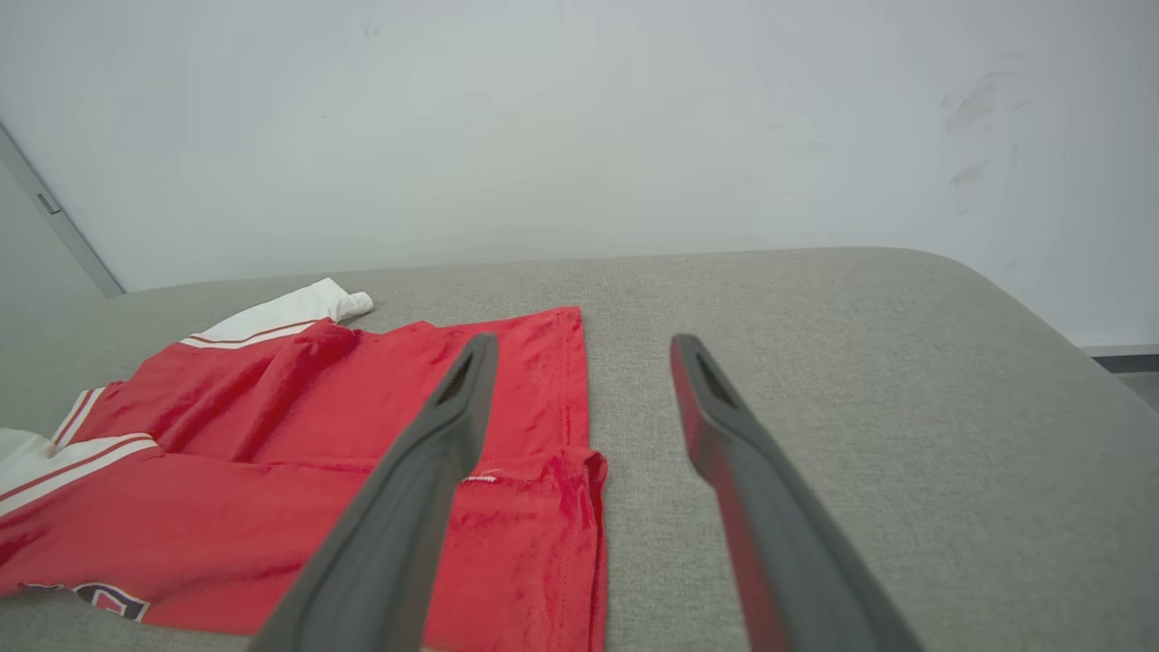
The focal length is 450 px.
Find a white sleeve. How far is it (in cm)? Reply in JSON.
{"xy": [283, 315], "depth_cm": 42.1}
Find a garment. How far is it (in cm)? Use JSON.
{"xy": [186, 487], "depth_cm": 25.5}
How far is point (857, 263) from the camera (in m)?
0.442
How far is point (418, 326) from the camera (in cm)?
38.3
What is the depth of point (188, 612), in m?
0.211
